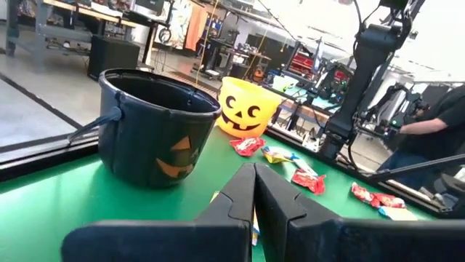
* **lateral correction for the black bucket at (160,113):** Left
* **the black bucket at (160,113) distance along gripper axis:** 16.3 centimetres
